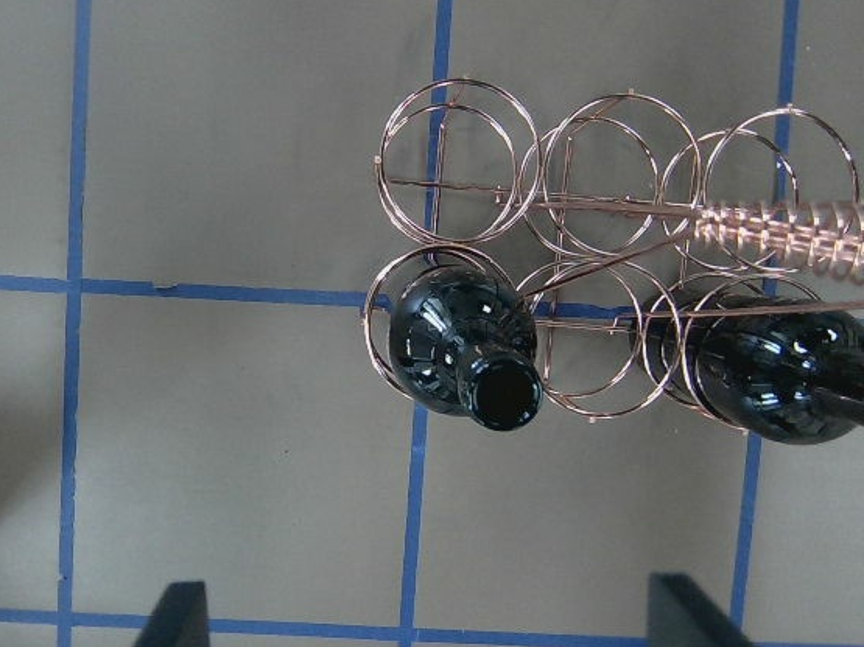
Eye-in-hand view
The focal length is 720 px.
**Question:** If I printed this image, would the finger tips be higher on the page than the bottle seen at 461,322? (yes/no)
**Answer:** No.

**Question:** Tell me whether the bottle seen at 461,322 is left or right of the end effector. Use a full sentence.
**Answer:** In the photo, the bottle seen at 461,322 is found to the right of the gripper.

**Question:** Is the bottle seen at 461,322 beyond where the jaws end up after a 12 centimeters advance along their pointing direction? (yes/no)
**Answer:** Yes.

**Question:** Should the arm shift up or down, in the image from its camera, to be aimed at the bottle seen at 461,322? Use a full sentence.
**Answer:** To be aimed dead at the bottle seen at 461,322, I should move in my camera view up.

